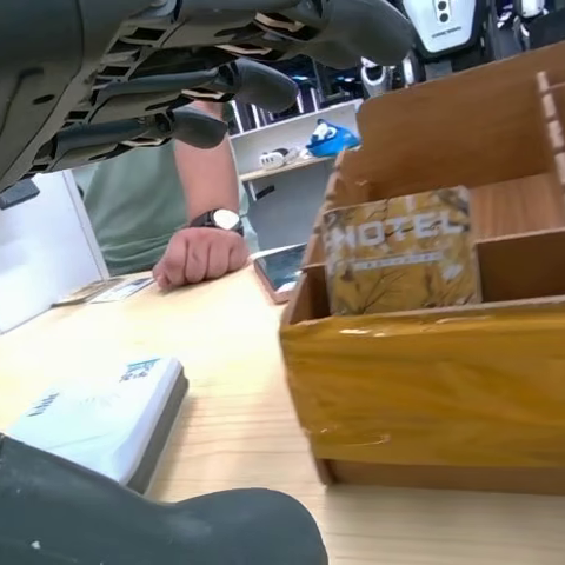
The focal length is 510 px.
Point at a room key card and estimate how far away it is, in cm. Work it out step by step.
Position in the image: (403, 247)
Endpoints: (324, 263), (475, 243)
Apparent span = sqrt((475 - 324)^2 + (263 - 243)^2) = 152 px
True span ≈ 5.3 cm
Depth = focal length * true span / apparent span = 510 * 5.3 / 152 = 17.8 cm
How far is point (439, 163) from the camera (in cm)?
27.4
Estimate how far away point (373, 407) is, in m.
0.17
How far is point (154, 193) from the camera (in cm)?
93.7
